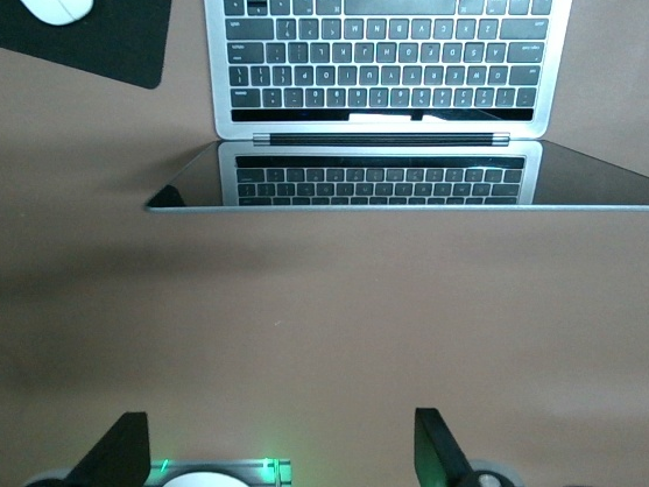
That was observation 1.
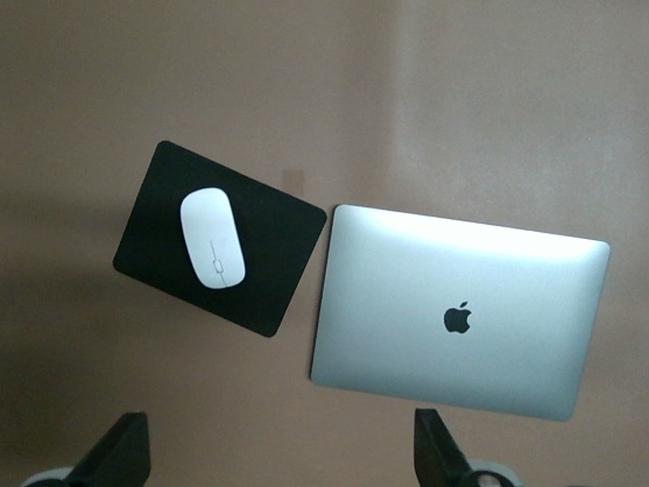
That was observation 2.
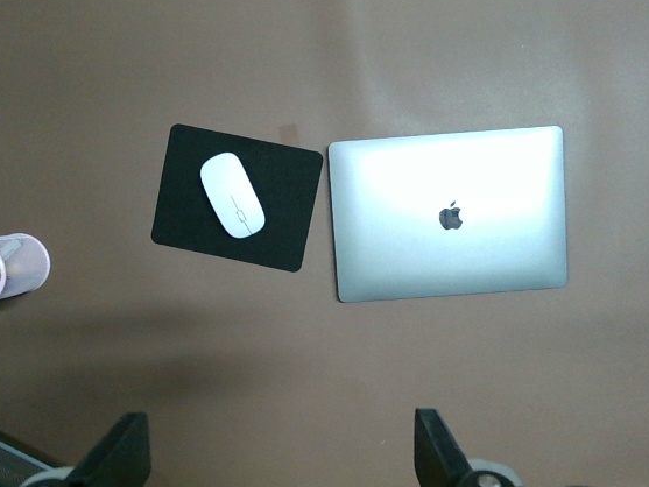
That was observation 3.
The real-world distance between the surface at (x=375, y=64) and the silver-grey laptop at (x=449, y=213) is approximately 22 cm.
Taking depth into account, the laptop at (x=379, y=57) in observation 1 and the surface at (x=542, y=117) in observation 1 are 16 cm apart.
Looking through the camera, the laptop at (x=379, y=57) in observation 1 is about 39 cm away.
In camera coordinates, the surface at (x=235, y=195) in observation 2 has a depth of 50 cm.
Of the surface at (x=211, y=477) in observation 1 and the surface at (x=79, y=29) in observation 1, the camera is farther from the surface at (x=211, y=477) in observation 1.
